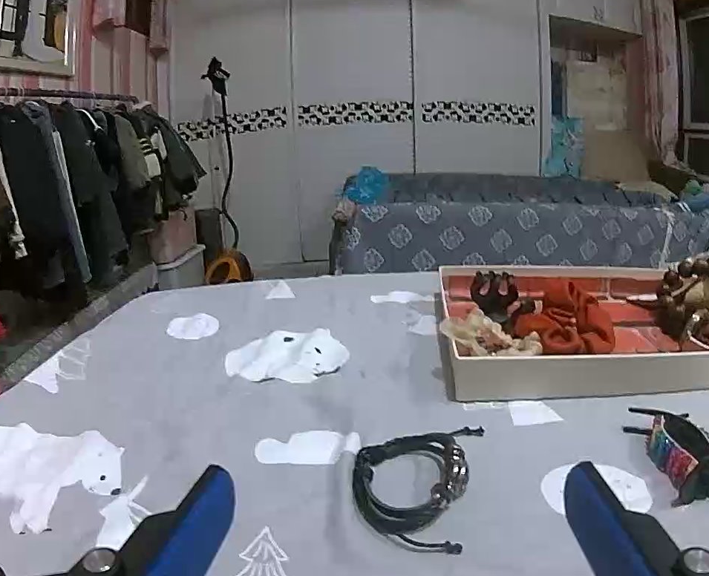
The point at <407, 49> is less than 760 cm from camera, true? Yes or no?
yes
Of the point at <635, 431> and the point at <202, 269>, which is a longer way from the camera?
point at <202, 269>
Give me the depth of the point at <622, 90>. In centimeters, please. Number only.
319
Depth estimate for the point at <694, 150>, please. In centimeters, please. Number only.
275
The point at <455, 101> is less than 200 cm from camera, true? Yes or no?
no
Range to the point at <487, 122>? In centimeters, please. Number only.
330
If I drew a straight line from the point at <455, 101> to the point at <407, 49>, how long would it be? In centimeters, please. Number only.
55
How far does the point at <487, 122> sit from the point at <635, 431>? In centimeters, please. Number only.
346
